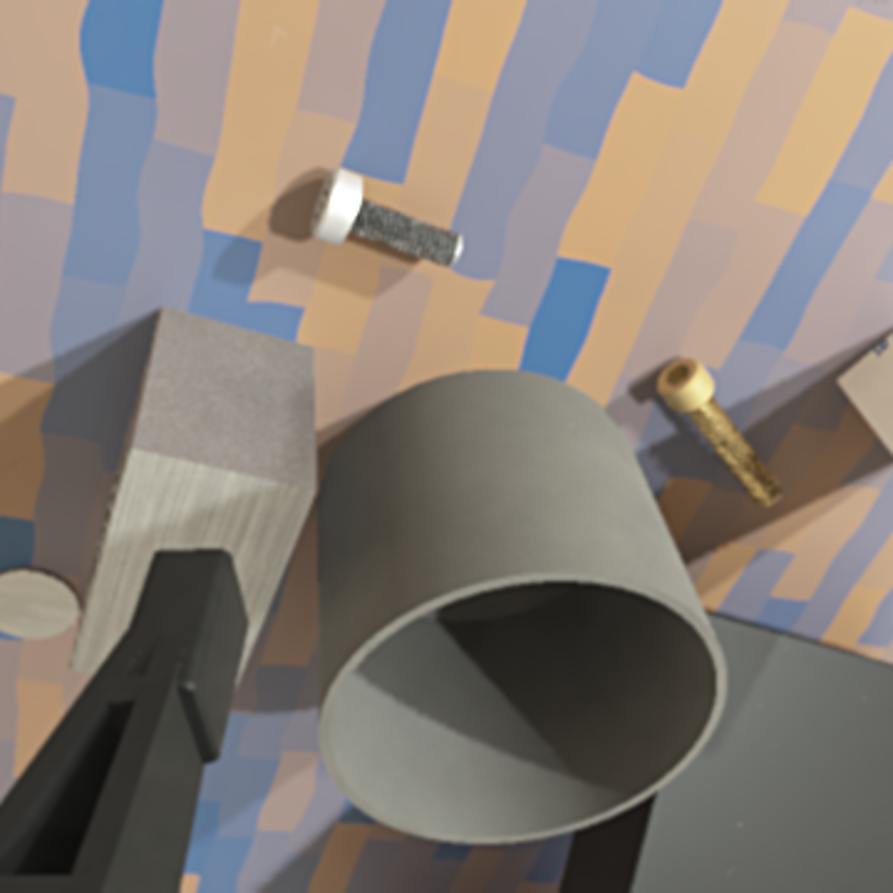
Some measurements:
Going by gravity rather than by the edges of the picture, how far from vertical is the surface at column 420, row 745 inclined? 1 deg
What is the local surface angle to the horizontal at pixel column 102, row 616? 0 deg
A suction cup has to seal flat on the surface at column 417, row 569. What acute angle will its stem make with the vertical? 89 deg
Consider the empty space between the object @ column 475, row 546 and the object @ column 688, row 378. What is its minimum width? 0.6 inches
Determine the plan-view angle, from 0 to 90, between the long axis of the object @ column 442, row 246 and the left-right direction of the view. 25 deg
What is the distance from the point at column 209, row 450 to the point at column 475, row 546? 2.1 inches
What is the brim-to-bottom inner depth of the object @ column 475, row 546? 2.8 inches
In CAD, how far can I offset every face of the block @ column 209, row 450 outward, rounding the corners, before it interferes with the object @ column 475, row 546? 0.5 inches
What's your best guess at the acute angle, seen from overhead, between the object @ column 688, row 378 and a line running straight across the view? 53 deg
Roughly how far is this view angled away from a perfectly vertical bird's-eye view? 37 deg
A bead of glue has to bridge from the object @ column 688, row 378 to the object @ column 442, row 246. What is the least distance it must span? 2.5 inches
